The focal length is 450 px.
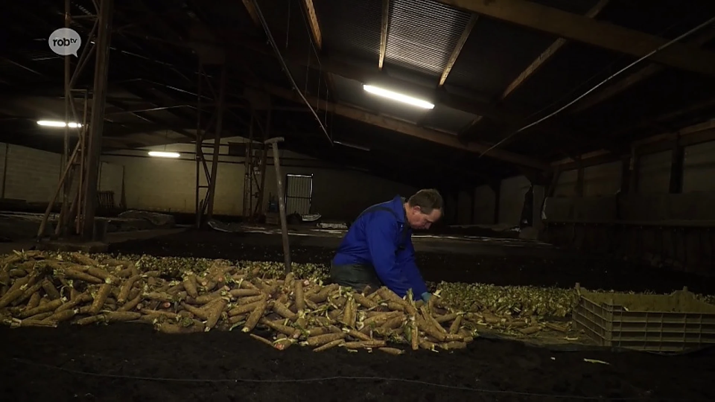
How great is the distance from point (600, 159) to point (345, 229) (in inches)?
269

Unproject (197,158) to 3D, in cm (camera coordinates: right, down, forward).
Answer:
(-397, -105, 1111)

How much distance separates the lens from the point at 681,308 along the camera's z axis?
3764mm

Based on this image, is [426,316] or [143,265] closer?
[426,316]

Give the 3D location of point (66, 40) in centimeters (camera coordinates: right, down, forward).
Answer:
(-408, -225, 629)

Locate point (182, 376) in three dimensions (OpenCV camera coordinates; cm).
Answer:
(-100, 100, 255)

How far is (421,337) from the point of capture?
3.40m

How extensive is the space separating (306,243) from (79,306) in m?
4.09

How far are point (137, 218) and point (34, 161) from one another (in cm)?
1035

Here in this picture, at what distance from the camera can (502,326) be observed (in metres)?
4.04

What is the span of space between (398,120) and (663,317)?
359 inches

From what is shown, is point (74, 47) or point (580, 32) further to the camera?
point (74, 47)

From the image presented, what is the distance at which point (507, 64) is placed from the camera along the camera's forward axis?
22.0 feet

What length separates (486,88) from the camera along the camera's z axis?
8.05 meters

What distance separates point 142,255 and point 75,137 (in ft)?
52.5

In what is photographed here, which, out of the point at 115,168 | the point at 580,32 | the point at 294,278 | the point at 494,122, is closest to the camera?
the point at 294,278

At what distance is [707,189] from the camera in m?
6.45

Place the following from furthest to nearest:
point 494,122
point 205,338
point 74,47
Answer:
point 494,122
point 74,47
point 205,338

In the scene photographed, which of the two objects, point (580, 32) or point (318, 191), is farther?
point (318, 191)

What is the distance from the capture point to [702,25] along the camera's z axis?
370cm

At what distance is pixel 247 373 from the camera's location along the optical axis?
2648 millimetres

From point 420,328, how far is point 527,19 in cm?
362

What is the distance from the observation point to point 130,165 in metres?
21.9
